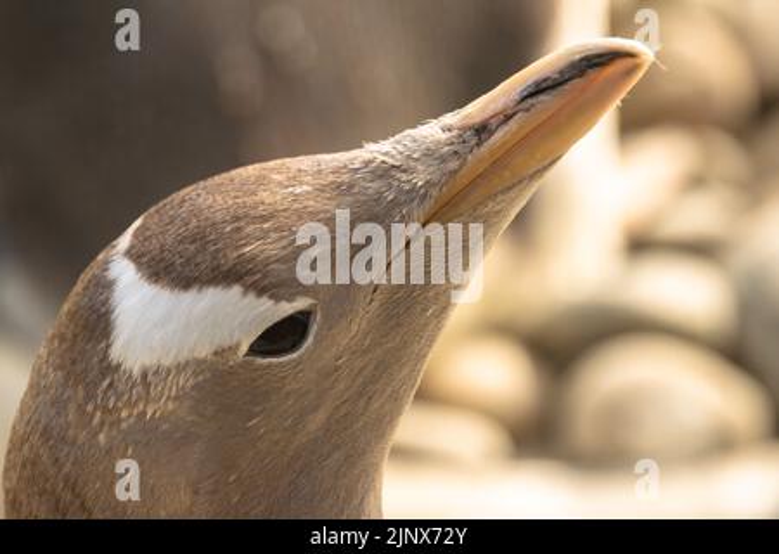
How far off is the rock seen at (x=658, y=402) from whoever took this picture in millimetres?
about 1021 millimetres

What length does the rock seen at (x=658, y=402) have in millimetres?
about 90 millimetres

